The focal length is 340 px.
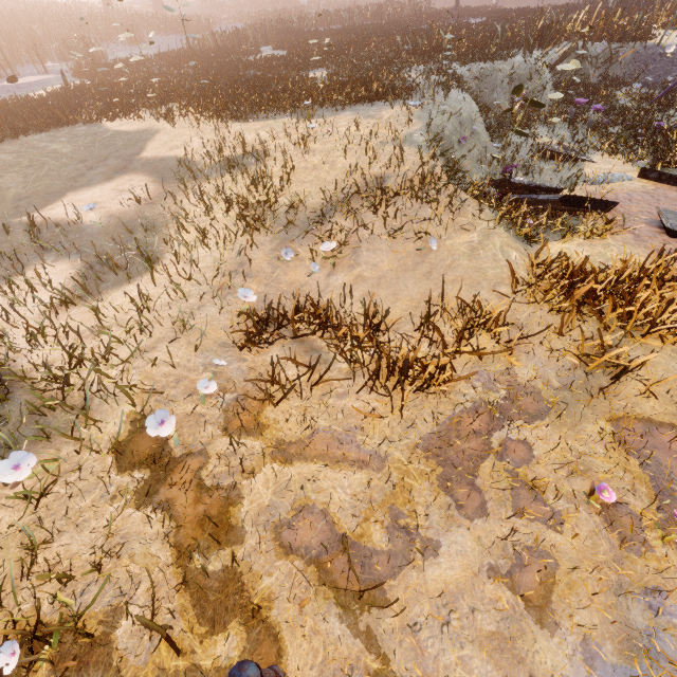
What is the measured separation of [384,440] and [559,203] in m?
5.69

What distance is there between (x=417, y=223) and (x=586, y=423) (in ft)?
12.1

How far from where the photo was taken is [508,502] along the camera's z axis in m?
2.66

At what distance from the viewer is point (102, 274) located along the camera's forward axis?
16.7ft

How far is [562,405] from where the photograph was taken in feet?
10.6

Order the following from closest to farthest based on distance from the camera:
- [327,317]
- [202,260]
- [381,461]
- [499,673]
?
1. [499,673]
2. [381,461]
3. [327,317]
4. [202,260]

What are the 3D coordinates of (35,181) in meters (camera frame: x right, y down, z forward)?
(-6.35, -3.29, 7.10)

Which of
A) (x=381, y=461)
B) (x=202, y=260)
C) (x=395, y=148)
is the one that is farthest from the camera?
(x=395, y=148)

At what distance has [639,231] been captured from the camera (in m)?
5.85

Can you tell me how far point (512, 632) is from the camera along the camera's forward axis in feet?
6.97

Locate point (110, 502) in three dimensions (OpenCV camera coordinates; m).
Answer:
(-1.88, 1.36, 2.80)

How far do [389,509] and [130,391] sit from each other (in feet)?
9.16

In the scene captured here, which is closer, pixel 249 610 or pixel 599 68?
pixel 249 610

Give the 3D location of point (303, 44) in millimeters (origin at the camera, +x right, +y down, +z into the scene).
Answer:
(-1894, -15691, 18094)

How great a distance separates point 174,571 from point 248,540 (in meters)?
0.52

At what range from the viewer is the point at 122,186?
702 cm

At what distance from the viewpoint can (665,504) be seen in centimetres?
253

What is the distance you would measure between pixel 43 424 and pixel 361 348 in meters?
3.14

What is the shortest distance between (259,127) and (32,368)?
24.3 feet

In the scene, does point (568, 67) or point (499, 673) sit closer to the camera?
point (499, 673)

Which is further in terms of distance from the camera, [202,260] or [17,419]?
[202,260]

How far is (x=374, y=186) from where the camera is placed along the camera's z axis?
5617mm

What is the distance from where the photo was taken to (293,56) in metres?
14.4
